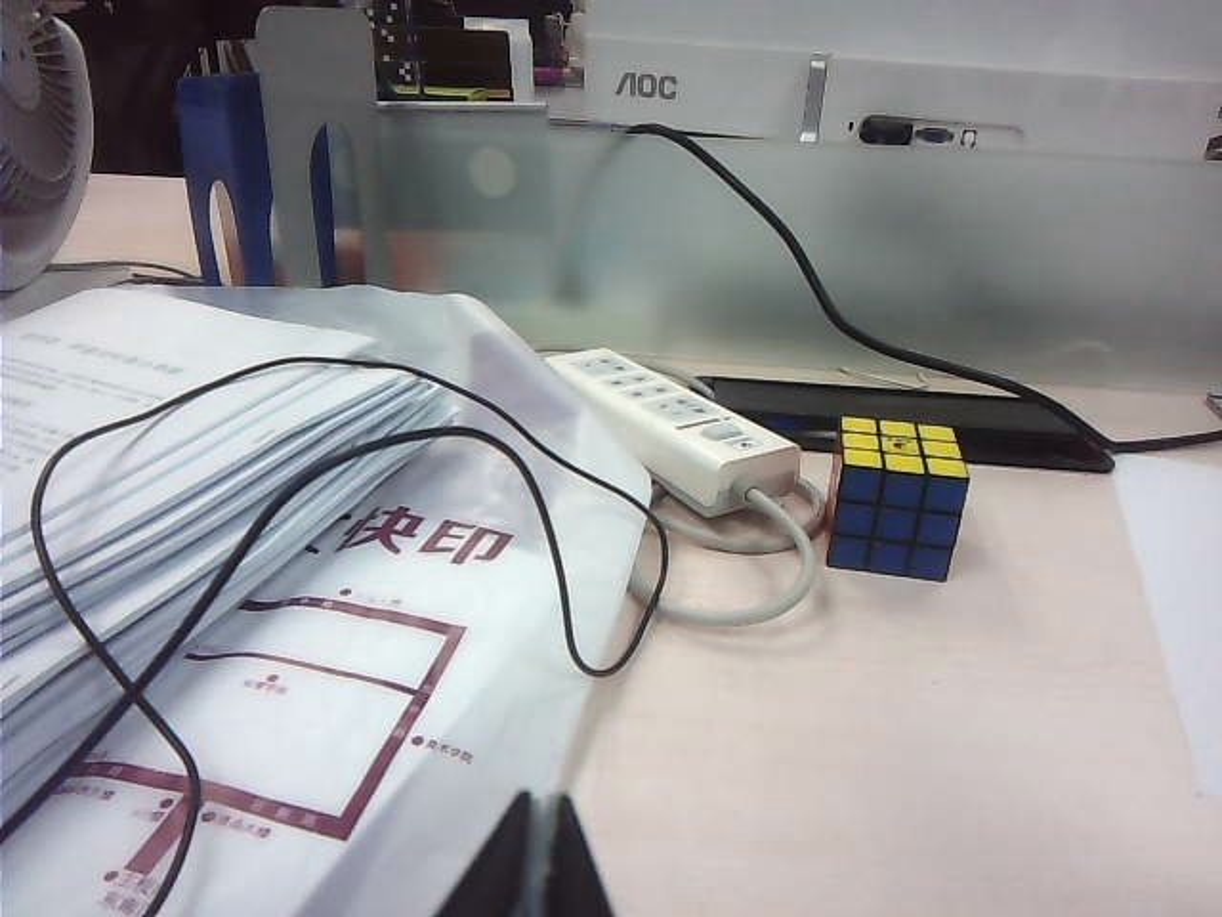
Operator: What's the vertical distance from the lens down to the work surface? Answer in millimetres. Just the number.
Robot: 244
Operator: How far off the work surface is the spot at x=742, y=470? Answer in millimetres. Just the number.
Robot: 36
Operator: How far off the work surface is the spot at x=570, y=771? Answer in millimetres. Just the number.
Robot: 0
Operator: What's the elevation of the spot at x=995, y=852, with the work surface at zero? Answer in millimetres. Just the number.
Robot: 0
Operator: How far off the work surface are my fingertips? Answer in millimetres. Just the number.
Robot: 166
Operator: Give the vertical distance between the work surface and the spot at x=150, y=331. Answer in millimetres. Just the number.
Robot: 82
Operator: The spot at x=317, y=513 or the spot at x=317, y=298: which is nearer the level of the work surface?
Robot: spot at x=317, y=513
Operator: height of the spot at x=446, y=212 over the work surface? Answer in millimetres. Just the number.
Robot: 100
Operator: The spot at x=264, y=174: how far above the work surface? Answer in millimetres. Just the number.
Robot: 144
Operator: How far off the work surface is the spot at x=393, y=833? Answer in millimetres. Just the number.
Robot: 21
